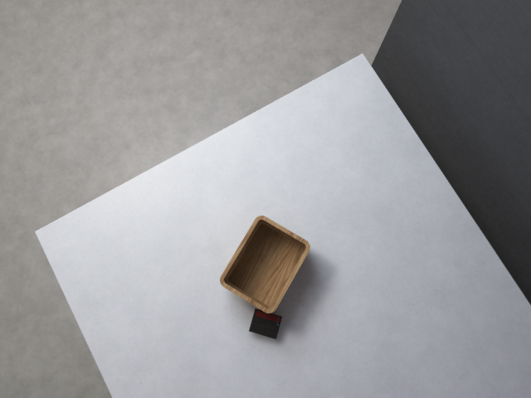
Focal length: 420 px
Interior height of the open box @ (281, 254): 7.8 centimetres
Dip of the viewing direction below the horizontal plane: 80 degrees
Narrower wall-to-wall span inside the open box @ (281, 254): 10.8 centimetres
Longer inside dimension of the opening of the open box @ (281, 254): 14.4 centimetres
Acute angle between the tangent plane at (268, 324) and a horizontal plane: 0 degrees
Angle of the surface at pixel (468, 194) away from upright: 0 degrees
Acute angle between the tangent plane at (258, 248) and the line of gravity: 90 degrees
